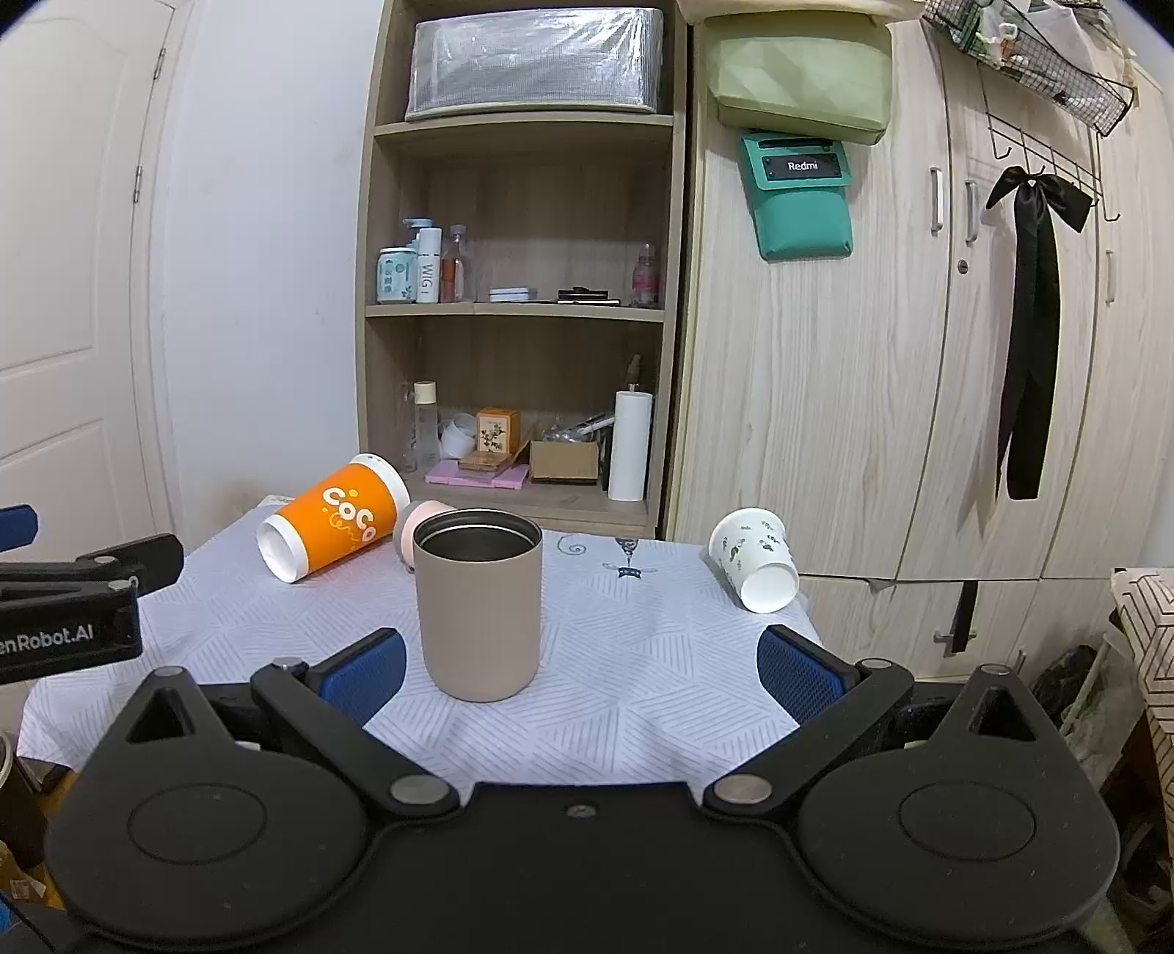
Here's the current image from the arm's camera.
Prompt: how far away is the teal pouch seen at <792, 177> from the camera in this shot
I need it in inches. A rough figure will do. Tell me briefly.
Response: The range from the camera to the teal pouch seen at <792, 177> is 22 in.

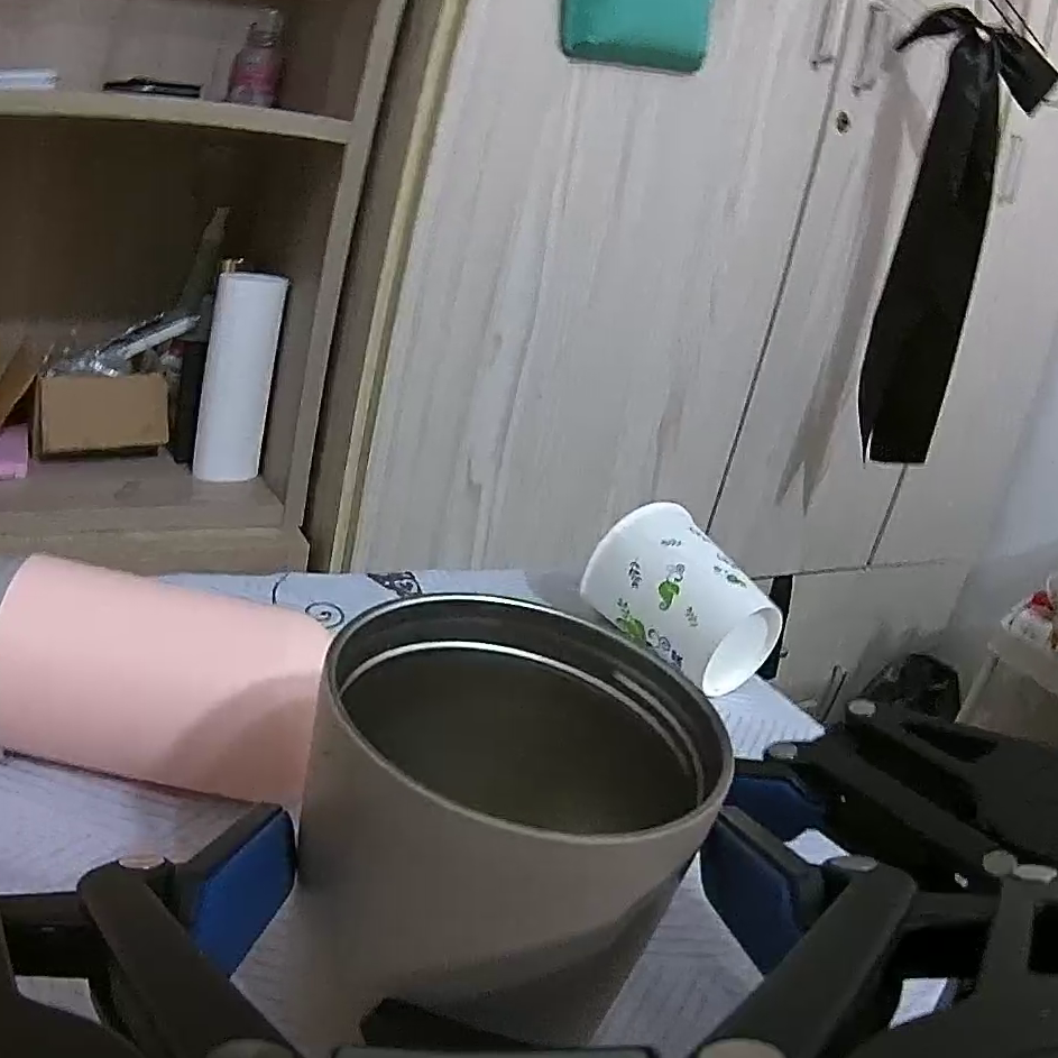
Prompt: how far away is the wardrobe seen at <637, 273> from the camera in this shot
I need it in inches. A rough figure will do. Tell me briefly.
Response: The range from the camera to the wardrobe seen at <637, 273> is 25 in.

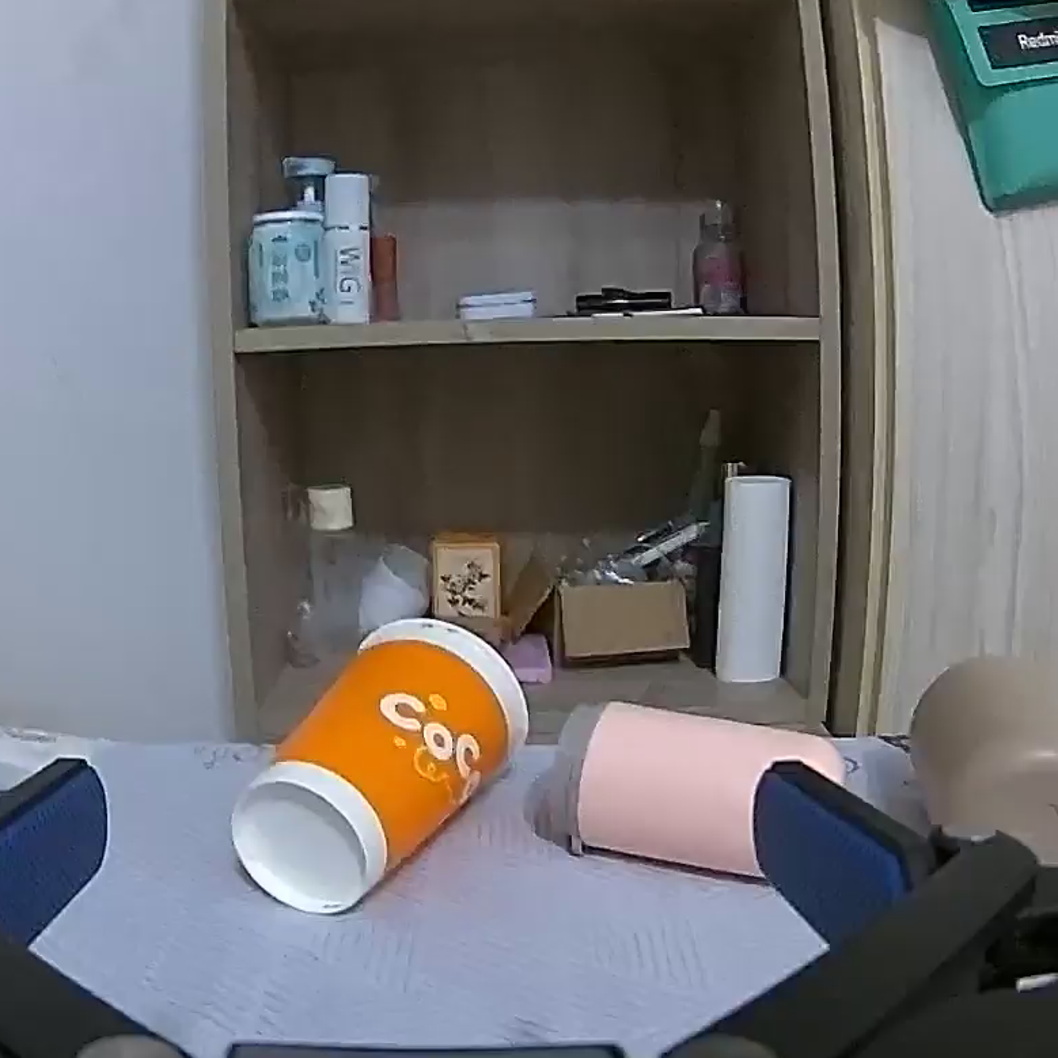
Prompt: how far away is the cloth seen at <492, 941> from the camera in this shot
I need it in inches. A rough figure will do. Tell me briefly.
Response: The range from the camera to the cloth seen at <492, 941> is 14 in.

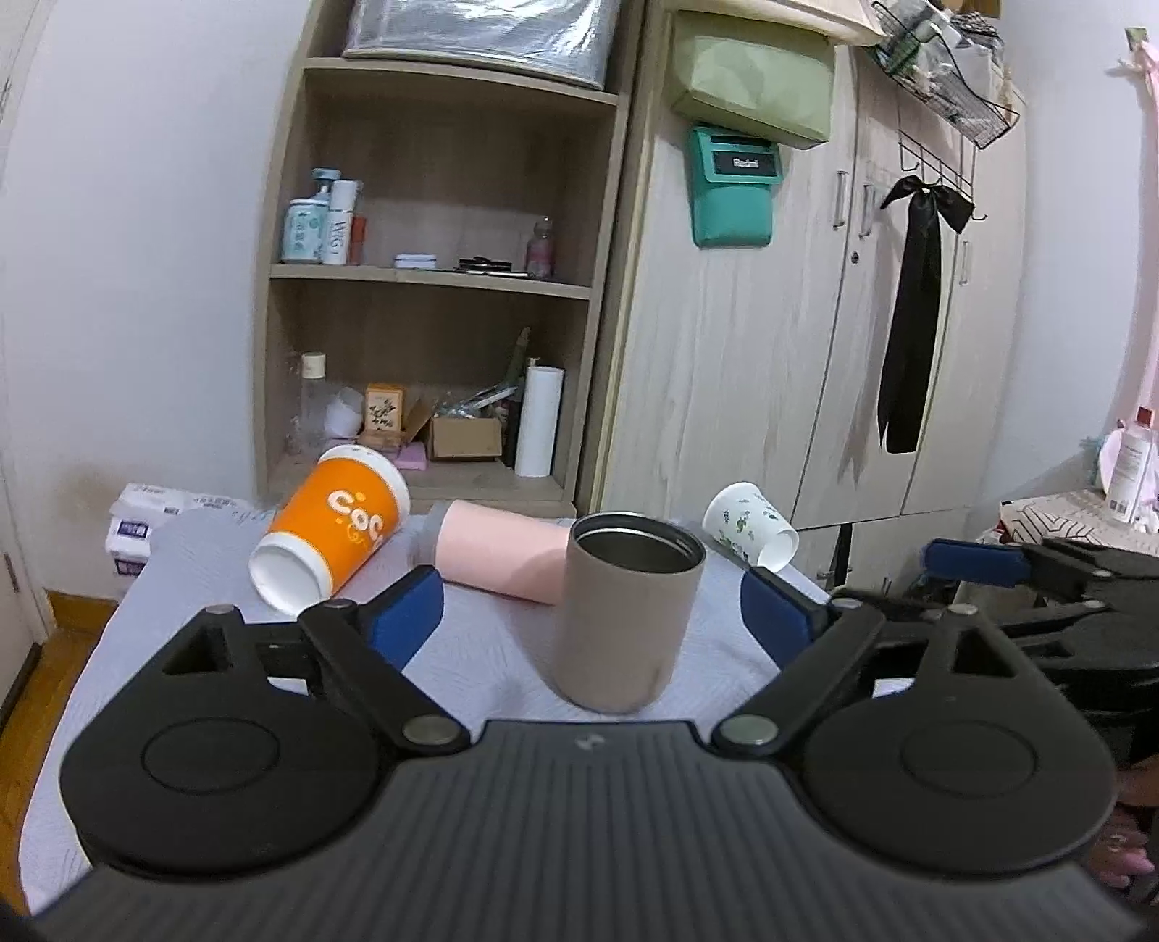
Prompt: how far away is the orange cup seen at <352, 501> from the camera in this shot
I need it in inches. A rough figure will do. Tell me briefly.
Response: The range from the camera to the orange cup seen at <352, 501> is 14 in.

